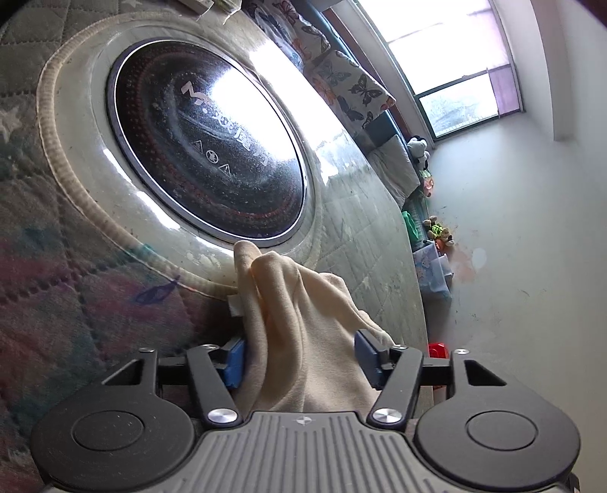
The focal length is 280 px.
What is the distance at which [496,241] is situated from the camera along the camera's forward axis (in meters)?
2.04

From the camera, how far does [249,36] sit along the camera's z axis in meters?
0.32

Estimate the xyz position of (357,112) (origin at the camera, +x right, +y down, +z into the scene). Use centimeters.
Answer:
(37.2, -109.8, 176.8)

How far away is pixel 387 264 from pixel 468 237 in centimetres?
219.1

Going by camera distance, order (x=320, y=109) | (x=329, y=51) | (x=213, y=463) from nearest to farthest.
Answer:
(x=213, y=463)
(x=320, y=109)
(x=329, y=51)

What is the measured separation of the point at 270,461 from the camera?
0.05 meters

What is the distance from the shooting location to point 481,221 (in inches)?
86.38

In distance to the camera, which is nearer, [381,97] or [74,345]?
[74,345]

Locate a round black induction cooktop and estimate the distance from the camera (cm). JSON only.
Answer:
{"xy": [205, 140], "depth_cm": 19.3}

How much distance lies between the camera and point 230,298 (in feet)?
0.47

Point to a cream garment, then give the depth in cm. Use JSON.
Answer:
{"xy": [300, 334], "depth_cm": 13.9}

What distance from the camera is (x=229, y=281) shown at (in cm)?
17.2

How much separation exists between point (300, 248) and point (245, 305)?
0.410ft

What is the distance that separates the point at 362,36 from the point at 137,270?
9.012ft

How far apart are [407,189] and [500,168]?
1.13m

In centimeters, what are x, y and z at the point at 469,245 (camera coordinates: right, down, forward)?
(145.1, -19.5, 218.9)

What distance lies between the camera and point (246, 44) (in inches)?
11.99

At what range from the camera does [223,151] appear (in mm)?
209

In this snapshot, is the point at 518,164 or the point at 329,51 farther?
the point at 518,164
